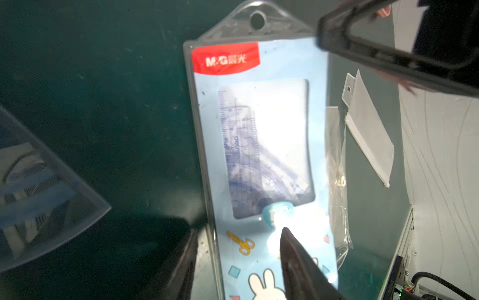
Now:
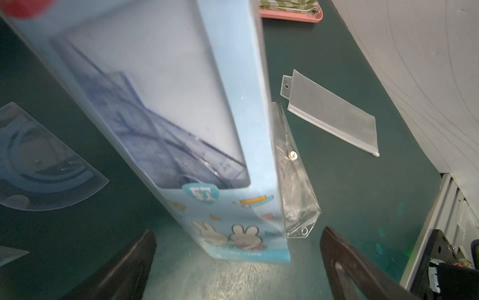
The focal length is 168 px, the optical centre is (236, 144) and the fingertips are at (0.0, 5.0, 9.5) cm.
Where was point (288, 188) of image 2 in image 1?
[335, 211]
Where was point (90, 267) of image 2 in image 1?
out of view
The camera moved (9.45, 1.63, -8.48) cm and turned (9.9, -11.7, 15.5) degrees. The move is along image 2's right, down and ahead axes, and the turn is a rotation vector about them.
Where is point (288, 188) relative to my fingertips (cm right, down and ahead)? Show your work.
In image 1: (335, 211)
Lens distortion: small
Without the rotation = (335, 211) rotated by (-9.9, 11.7, -15.5) degrees = (424, 220)
Disparity in x = 424 - 288 = 136 px
Pixels from centre = 424 - 236 = 188 px
Depth = (focal length * move right - pixels from centre * move ahead) / disparity = (168 * 9.45 - 188 * (-8.48)) / 136 = (1587.6 - (-1594.24)) / 136 = 3181.84 / 136 = 23.4 cm
Right of the camera ~ 7.3 cm
Down from the camera ~ 5.7 cm
From the fingertips = (right, down, depth) - fingertips = (7.3, 5.7, 23.4) - (0.0, 5.0, 9.5) = (7.3, 0.7, 13.9) cm
Is that point where the fingertips would close? no
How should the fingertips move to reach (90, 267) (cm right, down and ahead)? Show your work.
In image 1: out of view, so can't triangulate
Depth ~ 14.1 cm
Right of the camera ~ -12.3 cm
Down from the camera ~ 9.7 cm
From the fingertips = (right, down, depth) - fingertips = (-12.3, 9.7, 14.1) - (0.0, 5.0, 9.5) = (-12.3, 4.7, 4.6) cm
Is that point where the fingertips would close? no
